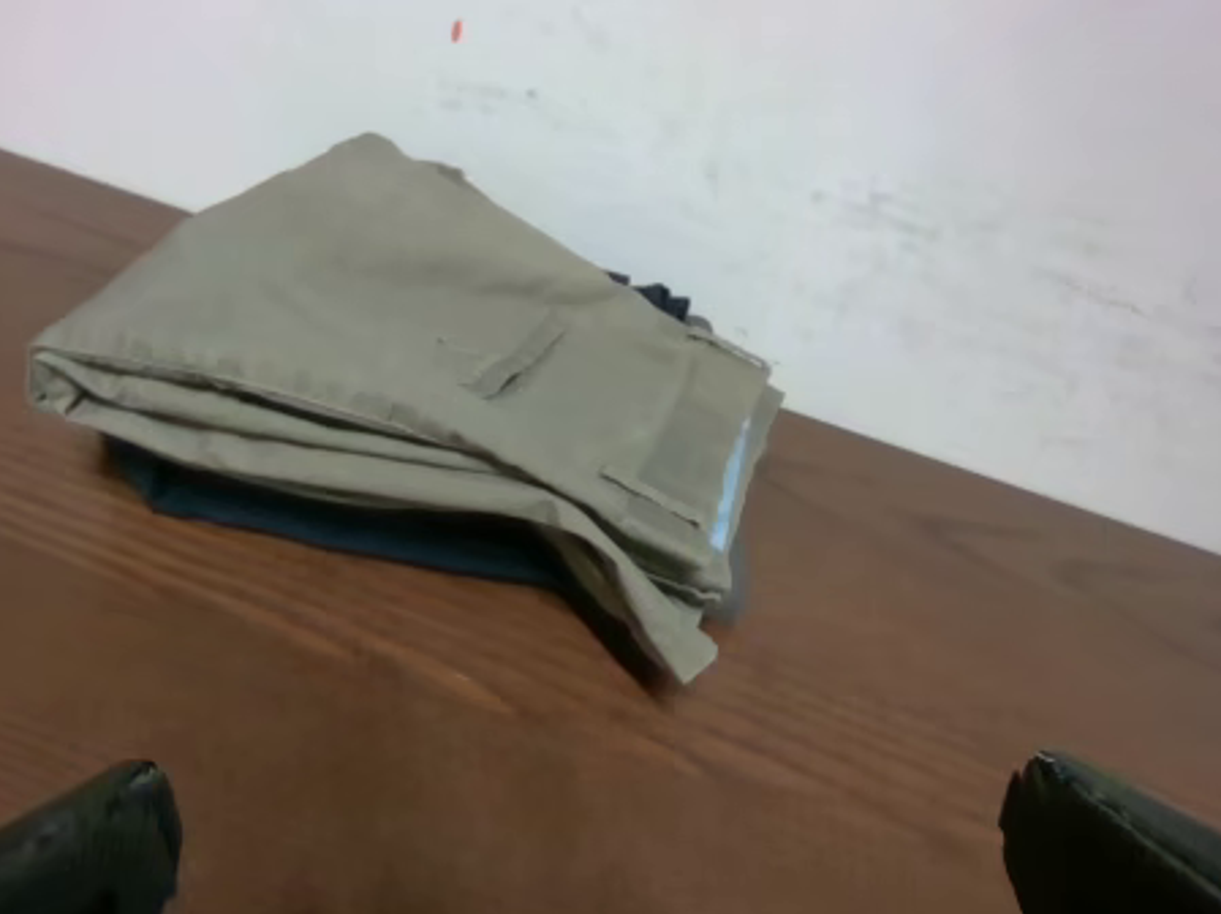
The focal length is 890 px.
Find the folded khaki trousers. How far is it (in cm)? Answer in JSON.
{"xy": [422, 382], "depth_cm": 34.0}
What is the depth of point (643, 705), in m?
0.339
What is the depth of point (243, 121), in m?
0.563
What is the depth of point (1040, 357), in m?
0.566
